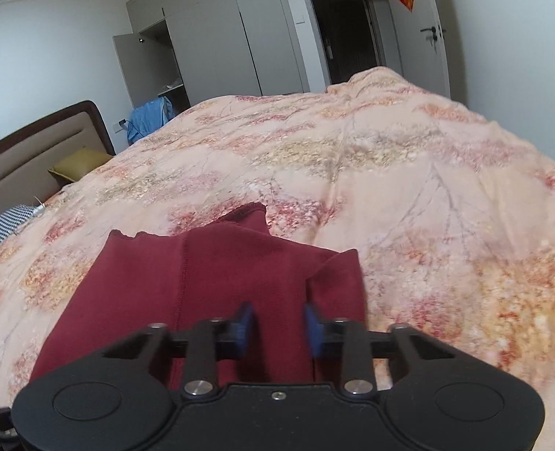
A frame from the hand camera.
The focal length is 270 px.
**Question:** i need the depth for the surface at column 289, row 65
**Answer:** Approx. 242.6cm.

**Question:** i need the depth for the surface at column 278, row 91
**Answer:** Approx. 259.4cm.

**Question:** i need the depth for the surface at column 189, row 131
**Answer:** Approx. 117.8cm.

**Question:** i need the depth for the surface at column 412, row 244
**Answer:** Approx. 21.9cm.

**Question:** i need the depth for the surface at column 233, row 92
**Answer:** Approx. 264.8cm.

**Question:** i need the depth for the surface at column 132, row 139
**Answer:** Approx. 246.6cm.

